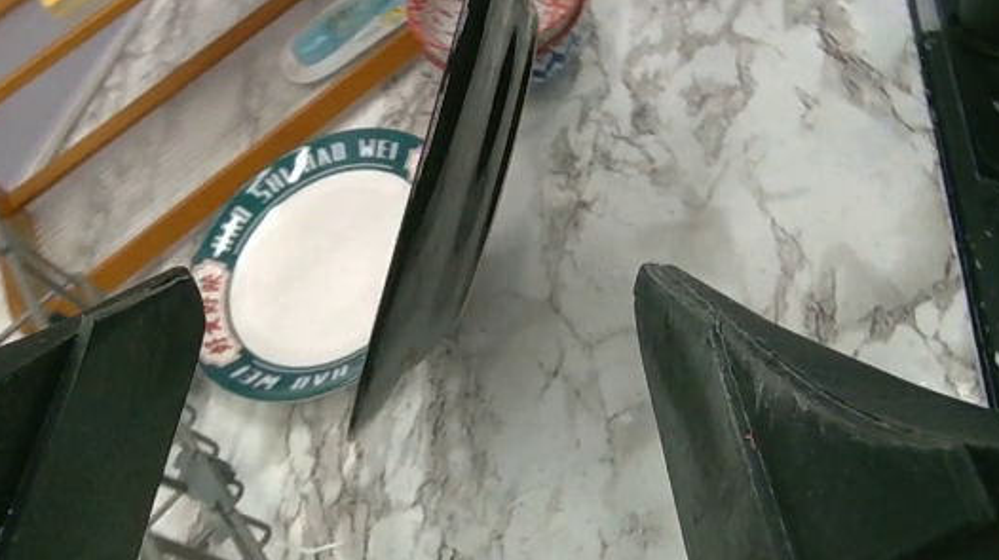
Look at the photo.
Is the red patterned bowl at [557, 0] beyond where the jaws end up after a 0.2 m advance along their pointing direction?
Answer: yes
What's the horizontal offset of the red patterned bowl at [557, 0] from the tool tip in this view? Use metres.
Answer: 0.081 m to the right or so.
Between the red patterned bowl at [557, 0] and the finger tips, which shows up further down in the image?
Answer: In the image, the finger tips appear further down.
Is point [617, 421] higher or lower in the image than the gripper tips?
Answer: In the image, point [617, 421] appears lower than the gripper tips.
